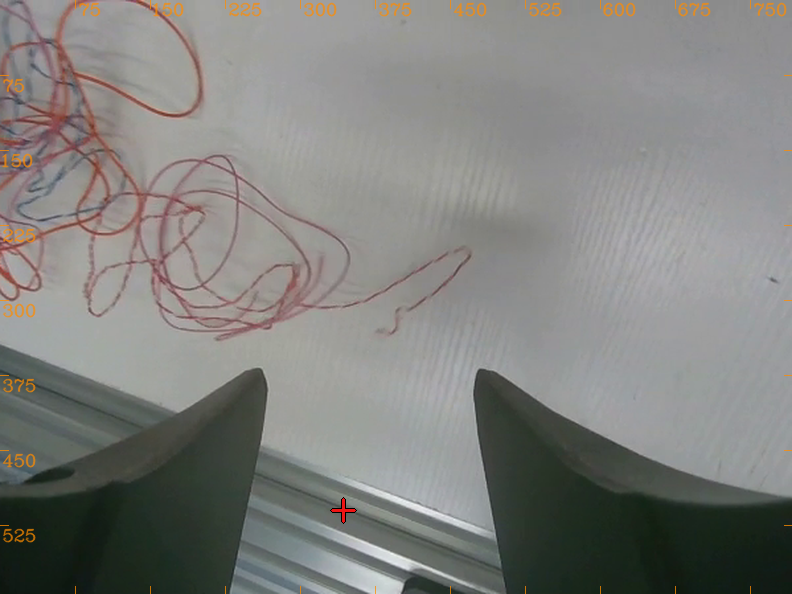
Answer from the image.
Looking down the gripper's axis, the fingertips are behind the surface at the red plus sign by 3.7 cm.
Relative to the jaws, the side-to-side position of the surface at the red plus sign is 2.0 cm left.
